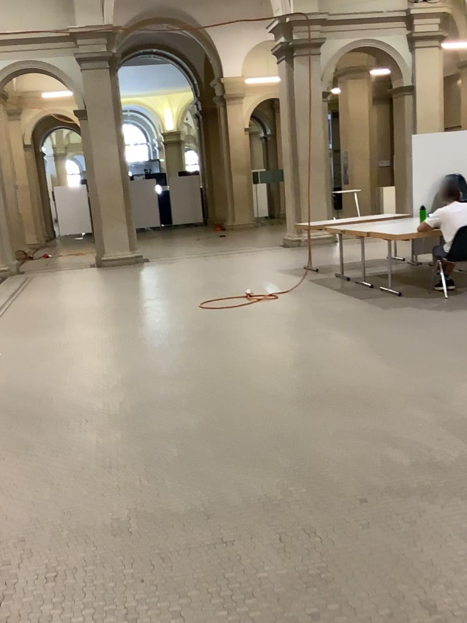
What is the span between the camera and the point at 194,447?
13.3 feet

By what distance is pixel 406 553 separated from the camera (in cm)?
276

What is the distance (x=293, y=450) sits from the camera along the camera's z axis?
3.89m

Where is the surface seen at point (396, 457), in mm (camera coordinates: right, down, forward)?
(857, 773, 3703)

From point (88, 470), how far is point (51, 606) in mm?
1284

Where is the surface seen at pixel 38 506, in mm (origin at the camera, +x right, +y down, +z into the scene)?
(-969, 973, 3429)

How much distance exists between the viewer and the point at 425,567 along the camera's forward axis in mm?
2657

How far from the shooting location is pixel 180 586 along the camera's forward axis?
2647 mm

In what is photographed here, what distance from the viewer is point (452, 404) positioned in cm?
440

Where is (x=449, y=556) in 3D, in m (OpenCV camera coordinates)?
(0.84, 0.95, 2.71)

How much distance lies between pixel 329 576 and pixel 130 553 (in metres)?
0.84

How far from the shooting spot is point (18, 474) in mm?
3870

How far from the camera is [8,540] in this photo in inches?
122

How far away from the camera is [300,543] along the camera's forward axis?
290 cm
